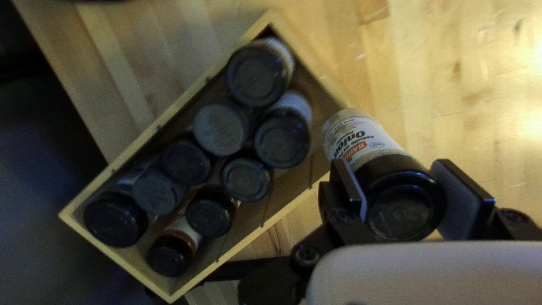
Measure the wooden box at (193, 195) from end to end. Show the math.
Real size ≈ 27.9 cm
Edge pixels: (121, 266), (326, 68)
Size in the image = √((326 − 121)² + (266 − 68)²) = 285 px
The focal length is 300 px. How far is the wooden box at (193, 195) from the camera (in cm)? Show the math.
Distance = focal length × real size ÷ size in the image = 300 × 27.9 ÷ 285 = 29.4 cm
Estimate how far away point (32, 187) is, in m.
0.46
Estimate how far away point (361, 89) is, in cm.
31.1
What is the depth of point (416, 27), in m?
0.28
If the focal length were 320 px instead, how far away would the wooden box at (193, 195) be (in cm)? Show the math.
Distance = focal length × real size ÷ size in the image = 320 × 27.9 ÷ 285 = 31.3 cm
